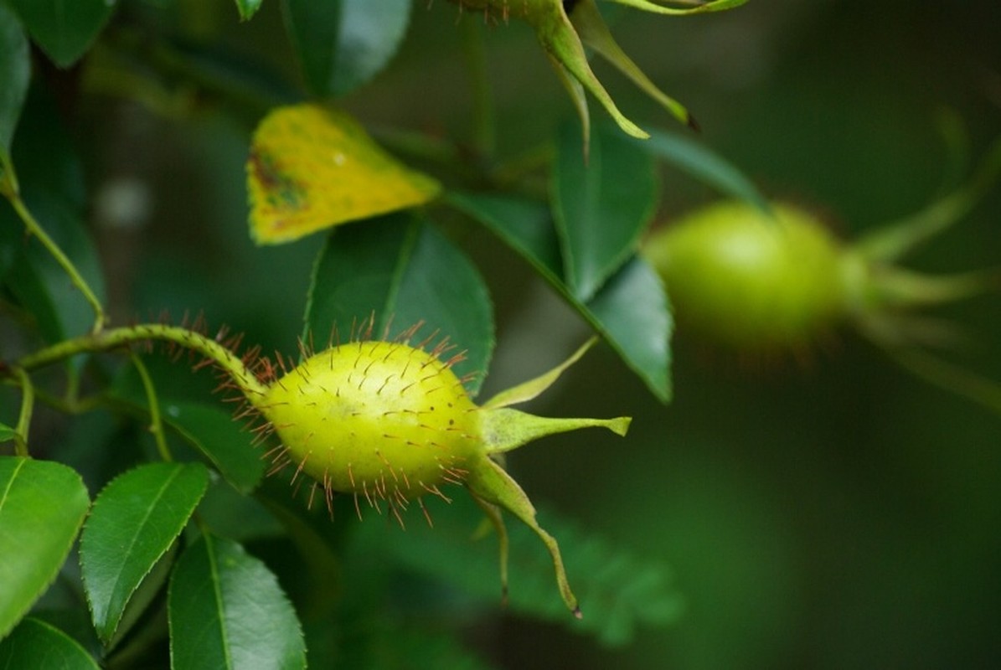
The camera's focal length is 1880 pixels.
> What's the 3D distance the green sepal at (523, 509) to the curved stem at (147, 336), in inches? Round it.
2in
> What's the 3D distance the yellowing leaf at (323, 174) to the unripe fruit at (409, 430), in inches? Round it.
2in
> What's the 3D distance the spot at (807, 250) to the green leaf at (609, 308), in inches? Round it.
4in
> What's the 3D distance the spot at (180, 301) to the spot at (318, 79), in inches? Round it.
4in
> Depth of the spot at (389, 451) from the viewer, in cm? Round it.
22cm
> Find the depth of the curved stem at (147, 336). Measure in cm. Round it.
23cm
